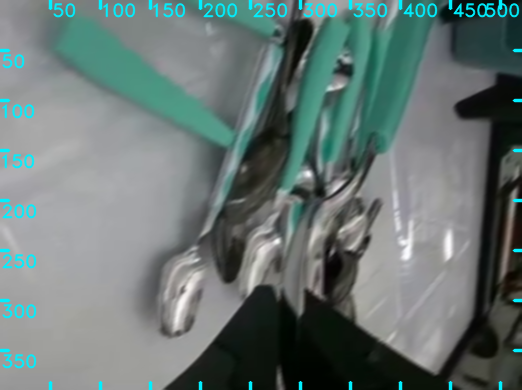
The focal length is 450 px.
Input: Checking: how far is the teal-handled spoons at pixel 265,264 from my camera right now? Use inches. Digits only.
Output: 12.0
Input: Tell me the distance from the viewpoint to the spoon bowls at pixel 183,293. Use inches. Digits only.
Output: 9.9
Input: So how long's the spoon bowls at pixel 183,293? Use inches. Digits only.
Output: 2.0
